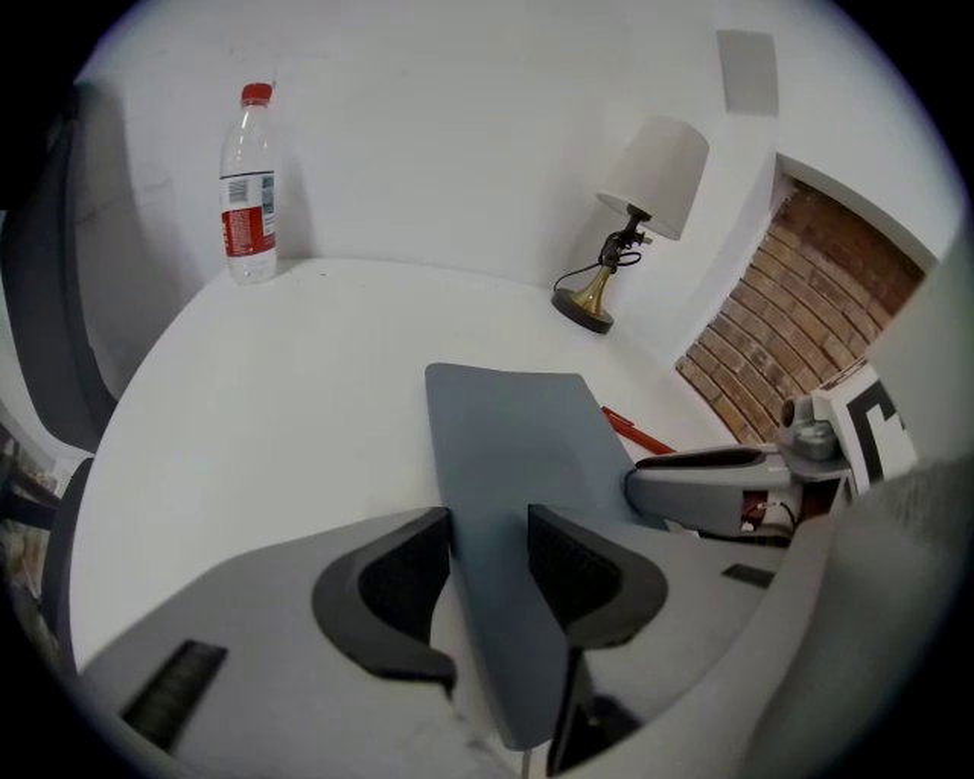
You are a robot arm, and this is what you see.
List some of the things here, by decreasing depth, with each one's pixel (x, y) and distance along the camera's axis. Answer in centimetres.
1. red pen: [621, 425], 20.6 cm
2. gray notebook: [504, 443], 13.7 cm

